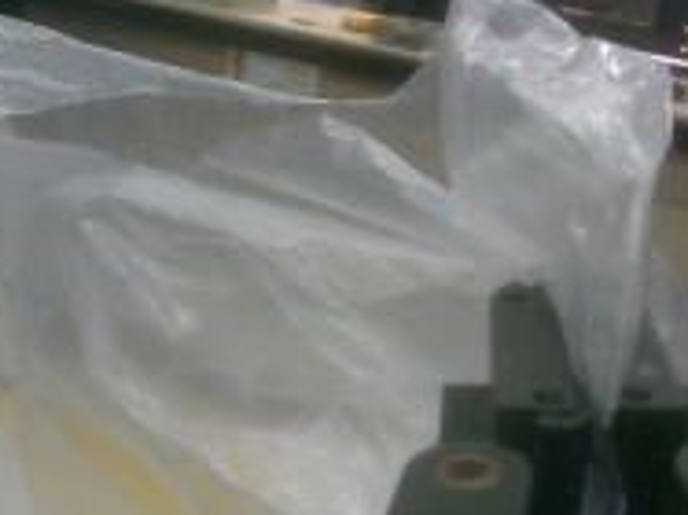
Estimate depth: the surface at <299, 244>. 6.6 in
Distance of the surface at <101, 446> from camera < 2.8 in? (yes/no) no
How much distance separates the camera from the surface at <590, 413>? 3.3 in
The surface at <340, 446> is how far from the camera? 6.1 in
